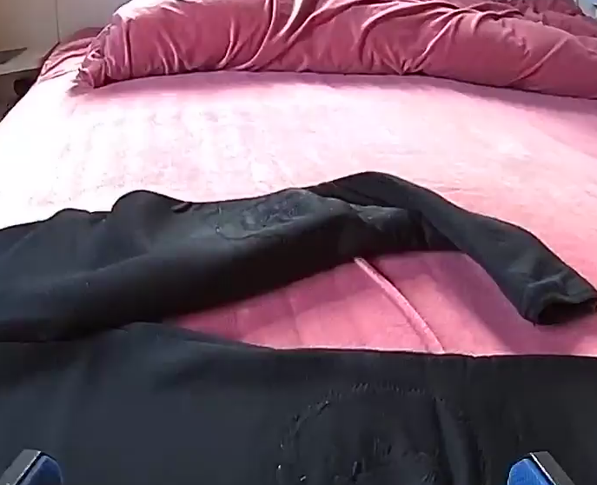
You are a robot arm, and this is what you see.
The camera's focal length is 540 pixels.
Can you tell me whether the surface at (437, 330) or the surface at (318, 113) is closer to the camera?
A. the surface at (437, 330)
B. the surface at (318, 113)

A

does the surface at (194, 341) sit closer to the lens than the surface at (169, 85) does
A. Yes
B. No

A

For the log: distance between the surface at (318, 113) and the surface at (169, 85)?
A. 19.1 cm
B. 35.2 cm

B

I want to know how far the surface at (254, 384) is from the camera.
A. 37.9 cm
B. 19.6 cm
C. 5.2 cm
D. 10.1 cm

A

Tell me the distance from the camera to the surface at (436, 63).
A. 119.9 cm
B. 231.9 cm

A

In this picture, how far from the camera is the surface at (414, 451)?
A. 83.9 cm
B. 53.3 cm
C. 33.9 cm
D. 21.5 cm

C

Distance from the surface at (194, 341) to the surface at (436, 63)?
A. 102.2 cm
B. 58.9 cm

A

